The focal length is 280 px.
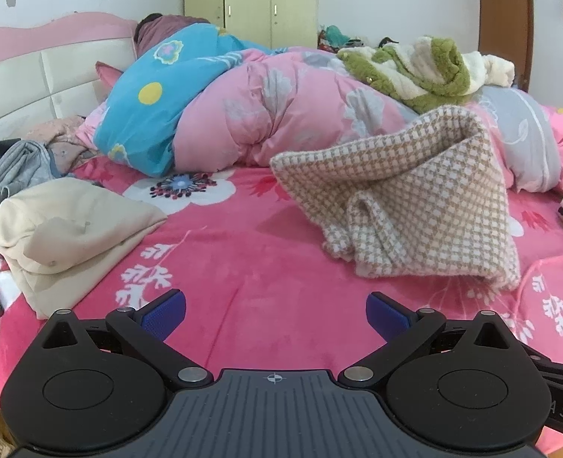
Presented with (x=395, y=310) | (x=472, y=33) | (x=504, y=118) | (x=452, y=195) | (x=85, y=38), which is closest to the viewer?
(x=395, y=310)

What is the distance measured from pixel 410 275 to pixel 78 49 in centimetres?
126.3

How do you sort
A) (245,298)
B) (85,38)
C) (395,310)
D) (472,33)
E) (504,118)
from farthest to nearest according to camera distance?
(472,33)
(85,38)
(504,118)
(245,298)
(395,310)

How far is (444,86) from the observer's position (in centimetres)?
41.8

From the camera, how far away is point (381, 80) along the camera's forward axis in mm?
494

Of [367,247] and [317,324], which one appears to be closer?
[317,324]

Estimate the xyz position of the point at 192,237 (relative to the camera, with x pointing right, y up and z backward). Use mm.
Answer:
(-127, -13, -390)

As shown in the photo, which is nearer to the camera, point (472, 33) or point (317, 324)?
point (317, 324)

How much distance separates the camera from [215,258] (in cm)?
35.6

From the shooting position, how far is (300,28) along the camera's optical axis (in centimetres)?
164.7

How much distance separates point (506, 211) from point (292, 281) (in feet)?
0.916

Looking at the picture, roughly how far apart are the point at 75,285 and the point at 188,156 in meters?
0.328

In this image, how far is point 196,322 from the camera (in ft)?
0.895

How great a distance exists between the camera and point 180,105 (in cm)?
50.4

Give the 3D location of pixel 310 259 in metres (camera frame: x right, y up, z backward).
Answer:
(0.038, -0.039, -0.358)

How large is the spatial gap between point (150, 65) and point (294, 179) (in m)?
0.741

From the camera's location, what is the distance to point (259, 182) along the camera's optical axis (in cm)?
54.1

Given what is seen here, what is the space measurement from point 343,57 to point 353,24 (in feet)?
6.094

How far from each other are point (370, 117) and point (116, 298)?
525mm

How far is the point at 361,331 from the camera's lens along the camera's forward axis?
0.265 meters

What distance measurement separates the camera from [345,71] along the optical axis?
579 mm

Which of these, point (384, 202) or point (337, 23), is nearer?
point (384, 202)

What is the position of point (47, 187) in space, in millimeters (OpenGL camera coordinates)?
(-390, 70, -343)
